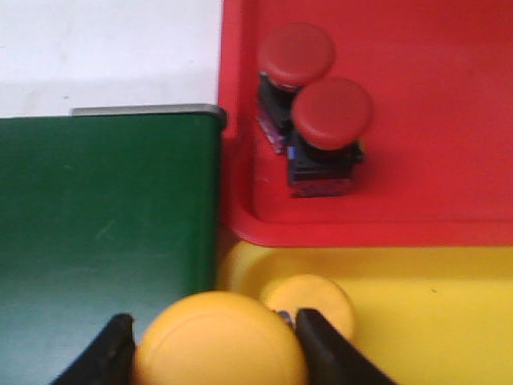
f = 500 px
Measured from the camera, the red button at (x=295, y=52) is 0.256 m away.
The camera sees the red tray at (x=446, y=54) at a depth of 0.338 m.
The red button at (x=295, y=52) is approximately 0.038 m in width.
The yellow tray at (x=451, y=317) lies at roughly 0.275 m from the camera.
